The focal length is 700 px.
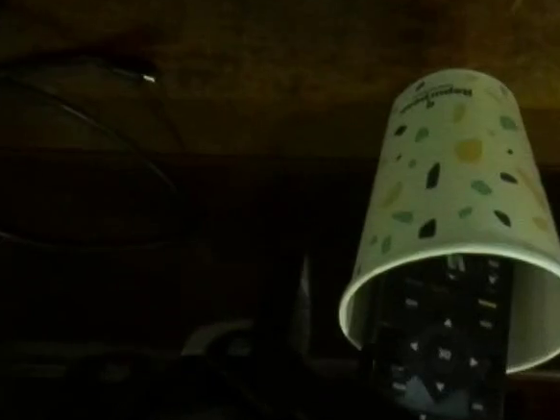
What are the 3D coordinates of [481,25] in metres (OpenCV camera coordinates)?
(0.086, -0.079, 0.290)

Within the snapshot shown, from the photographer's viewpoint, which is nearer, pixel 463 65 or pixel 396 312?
pixel 396 312

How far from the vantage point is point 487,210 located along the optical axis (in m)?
0.232

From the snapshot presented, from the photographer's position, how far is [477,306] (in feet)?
0.809

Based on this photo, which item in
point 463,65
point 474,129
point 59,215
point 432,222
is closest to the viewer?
point 432,222

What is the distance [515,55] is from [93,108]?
208 millimetres

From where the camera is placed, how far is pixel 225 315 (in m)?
0.507

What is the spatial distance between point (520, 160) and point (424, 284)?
0.063 m

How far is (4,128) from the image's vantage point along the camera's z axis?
0.389 m

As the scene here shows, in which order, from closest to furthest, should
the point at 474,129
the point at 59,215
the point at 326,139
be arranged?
the point at 474,129 → the point at 326,139 → the point at 59,215

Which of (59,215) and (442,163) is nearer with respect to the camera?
(442,163)

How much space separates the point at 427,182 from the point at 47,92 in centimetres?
20.6

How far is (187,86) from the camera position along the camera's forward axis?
34.5cm

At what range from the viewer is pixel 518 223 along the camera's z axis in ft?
0.750

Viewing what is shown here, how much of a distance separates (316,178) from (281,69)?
2.93 inches

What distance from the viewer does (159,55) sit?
0.332 m

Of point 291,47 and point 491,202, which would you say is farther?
point 291,47

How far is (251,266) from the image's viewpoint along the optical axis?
0.454 metres

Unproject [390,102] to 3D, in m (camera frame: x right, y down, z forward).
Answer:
(0.053, -0.052, 0.331)

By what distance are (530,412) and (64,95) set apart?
39.7 centimetres

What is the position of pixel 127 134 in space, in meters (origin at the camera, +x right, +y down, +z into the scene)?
(-0.078, -0.040, 0.378)

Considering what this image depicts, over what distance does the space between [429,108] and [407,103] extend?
1.8 centimetres

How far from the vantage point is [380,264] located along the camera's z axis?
0.230 meters
